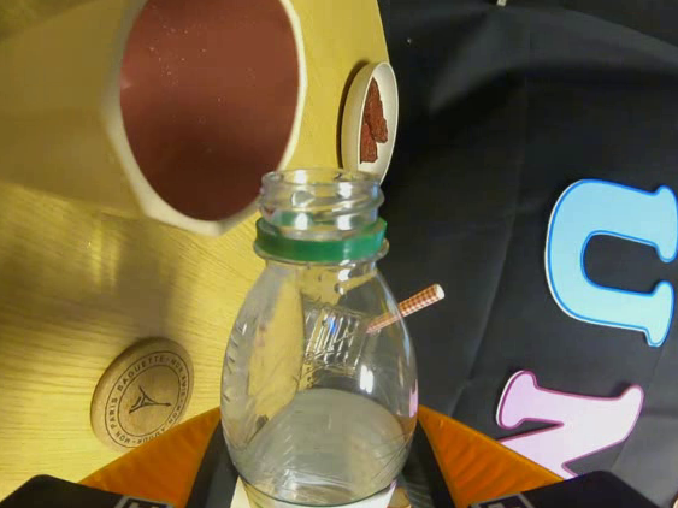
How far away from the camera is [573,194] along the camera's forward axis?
0.629 meters

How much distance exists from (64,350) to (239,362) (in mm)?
145

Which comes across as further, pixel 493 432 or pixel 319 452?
pixel 493 432

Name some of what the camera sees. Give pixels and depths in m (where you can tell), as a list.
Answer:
- cream cup (145, 88)
- clear plastic bottle (320, 364)
- small round dish (371, 119)
- round wooden coaster (142, 394): 0.240 m

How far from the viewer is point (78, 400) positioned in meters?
0.183

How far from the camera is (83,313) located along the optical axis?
0.186 meters

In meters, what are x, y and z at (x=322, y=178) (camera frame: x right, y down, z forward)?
(-0.004, -0.021, 0.092)

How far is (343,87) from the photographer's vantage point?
0.508 metres

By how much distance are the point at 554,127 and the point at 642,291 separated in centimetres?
40.8

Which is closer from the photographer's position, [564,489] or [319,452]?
[564,489]

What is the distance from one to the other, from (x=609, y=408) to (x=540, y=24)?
955 millimetres

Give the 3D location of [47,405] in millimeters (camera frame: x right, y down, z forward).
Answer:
(-160, 98, 158)

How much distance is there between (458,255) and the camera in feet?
2.135

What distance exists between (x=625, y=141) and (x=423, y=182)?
1.521 feet

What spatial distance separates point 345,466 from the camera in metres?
0.099

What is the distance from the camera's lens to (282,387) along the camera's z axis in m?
0.097

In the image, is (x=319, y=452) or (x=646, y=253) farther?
(x=646, y=253)

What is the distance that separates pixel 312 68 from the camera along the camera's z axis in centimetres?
40.7
